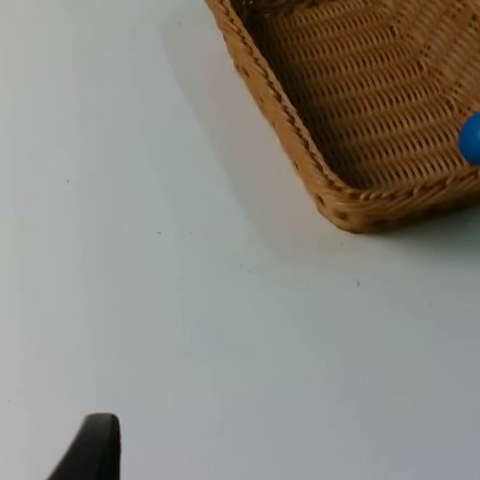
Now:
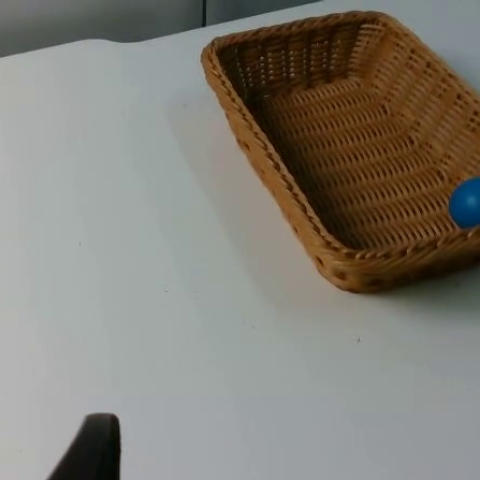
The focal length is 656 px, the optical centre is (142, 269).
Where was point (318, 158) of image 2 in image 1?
[321, 86]
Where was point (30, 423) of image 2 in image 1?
[19, 372]
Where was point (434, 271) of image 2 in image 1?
[440, 209]
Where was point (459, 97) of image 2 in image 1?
[474, 18]
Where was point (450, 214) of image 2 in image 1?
[459, 149]
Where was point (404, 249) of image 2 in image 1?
[411, 189]
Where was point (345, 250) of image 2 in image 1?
[348, 190]
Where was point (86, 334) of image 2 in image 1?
[76, 278]
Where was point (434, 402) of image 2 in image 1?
[435, 347]
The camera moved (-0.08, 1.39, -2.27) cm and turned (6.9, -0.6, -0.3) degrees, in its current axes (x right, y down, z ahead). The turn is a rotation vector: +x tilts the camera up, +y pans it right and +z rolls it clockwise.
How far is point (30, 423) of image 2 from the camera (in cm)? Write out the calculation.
Match in image 1: (19, 372)
Lens distortion: small
Without the rotation = (19, 372) rotated by (-6.9, 0.6, 0.3) degrees = (22, 454)
Parallax in y = 454 - 423 = 31 px
Pixels from centre = 454 - 269 = 185 px
Depth = (focal length · move down - pixels from centre · move ahead) / parallax = (656 · 1.39 - 185 · (-2.27)) / 31 = (911.84 - (-419.95)) / 31 = 1331.79 / 31 = 43.0 cm
